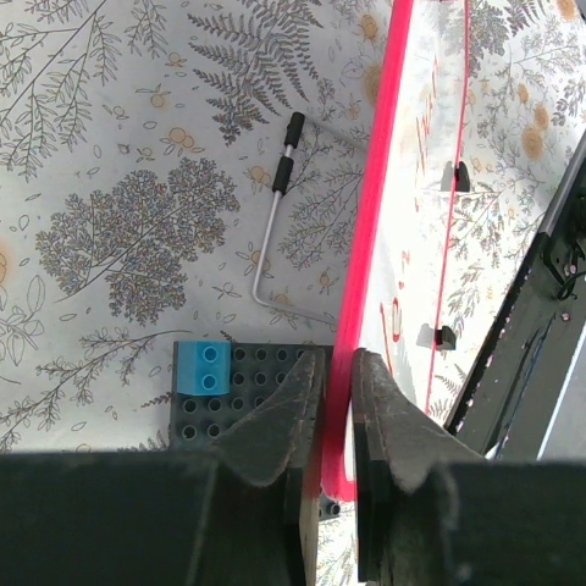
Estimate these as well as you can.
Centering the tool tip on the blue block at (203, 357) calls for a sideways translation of 8.7 centimeters to the left.
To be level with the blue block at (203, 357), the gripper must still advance 9.3 centimeters.
